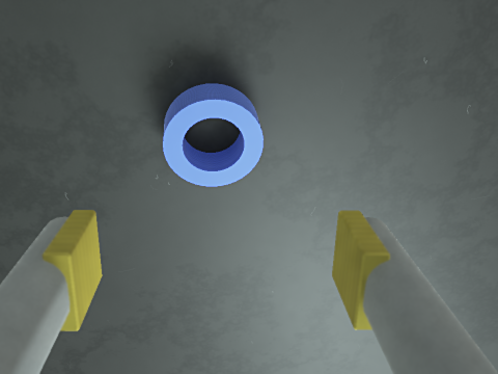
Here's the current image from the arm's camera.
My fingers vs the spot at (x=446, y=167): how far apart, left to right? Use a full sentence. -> The side-to-side move that centers the gripper on the spot at (x=446, y=167) is 138 mm to the right.
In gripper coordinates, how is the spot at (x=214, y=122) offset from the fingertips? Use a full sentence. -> Your fingertips get to the spot at (x=214, y=122) if you move the hand 2 mm to the left, 5 mm up and 130 mm forward.
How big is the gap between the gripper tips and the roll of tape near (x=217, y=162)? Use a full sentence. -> The distance separating the roll of tape near (x=217, y=162) from the fingertips is 126 mm.
